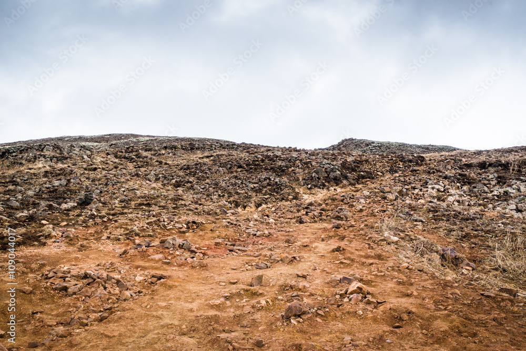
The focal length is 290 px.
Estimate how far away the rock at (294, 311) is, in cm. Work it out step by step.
Edge pixels: (283, 317), (308, 307)
True span ≈ 29.8 cm
Span in the image = √((308 − 283)² + (317 − 307)²) = 27 px
Depth = focal length × true span ÷ span in the image = 290 × 29.8 ÷ 27 = 320.1 cm
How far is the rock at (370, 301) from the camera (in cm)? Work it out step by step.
Edge pixels: (362, 300), (377, 301)
True span ≈ 17.6 cm
Span in the image = √((377 − 362)² + (301 − 300)²) = 15 px
Depth = focal length × true span ÷ span in the image = 290 × 17.6 ÷ 15 = 340.3 cm
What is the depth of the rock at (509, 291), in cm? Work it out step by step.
Edge pixels: (499, 289), (517, 292)
True span ≈ 23.1 cm
Span in the image = √((517 − 499)² + (292 − 289)²) = 18 px
Depth = focal length × true span ÷ span in the image = 290 × 23.1 ÷ 18 = 372.2 cm
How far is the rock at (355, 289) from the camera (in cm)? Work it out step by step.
Edge pixels: (347, 289), (367, 289)
True span ≈ 25.4 cm
Span in the image = 367 − 347 = 20 px
Depth = focal length × true span ÷ span in the image = 290 × 25.4 ÷ 20 = 368.3 cm
